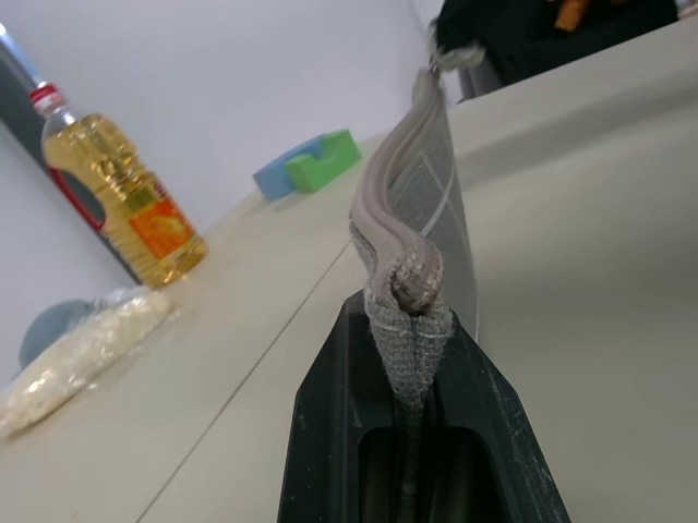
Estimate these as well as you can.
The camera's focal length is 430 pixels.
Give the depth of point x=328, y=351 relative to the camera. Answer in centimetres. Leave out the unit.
6.9
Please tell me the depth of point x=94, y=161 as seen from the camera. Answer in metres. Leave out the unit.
0.504
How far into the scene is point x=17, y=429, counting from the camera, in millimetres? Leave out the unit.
378
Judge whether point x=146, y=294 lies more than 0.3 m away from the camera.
yes
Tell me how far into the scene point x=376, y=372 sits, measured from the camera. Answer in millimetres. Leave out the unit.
63
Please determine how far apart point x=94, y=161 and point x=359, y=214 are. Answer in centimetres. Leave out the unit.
51.6
